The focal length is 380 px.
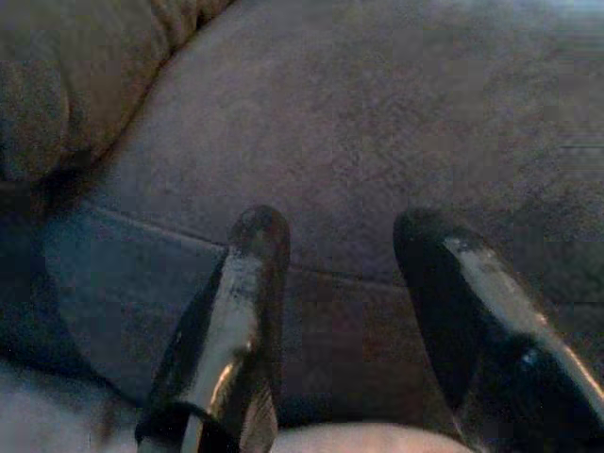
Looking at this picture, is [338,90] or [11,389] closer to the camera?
[338,90]

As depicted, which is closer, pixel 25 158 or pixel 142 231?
pixel 25 158

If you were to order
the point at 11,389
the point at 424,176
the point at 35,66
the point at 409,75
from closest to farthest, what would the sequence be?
the point at 35,66 < the point at 424,176 < the point at 409,75 < the point at 11,389

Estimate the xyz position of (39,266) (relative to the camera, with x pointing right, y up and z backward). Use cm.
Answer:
(-13.9, -2.8, -20.1)

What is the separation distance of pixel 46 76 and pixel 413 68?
167mm

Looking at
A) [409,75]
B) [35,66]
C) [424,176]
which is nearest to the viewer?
[35,66]

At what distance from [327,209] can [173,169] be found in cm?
7.5

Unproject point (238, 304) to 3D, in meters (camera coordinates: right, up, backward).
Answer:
(-0.010, -0.014, -0.060)

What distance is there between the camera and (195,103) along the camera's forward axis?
0.198 metres

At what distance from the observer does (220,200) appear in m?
0.173

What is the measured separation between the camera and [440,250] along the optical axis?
0.072 metres

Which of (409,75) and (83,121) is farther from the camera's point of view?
(409,75)

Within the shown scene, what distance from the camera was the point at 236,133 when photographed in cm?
18.4

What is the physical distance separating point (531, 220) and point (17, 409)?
0.302 m

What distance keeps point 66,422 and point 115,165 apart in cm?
16.1

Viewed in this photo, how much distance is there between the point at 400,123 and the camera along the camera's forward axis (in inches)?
7.08

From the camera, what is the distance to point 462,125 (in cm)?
17.7

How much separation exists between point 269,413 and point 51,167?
14.2 centimetres

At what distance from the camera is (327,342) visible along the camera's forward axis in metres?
0.185

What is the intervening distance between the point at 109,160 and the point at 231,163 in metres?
0.061

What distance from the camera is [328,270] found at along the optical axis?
0.171m

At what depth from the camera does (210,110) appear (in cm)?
19.4

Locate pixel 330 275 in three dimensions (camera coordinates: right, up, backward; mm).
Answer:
(14, -27, -171)
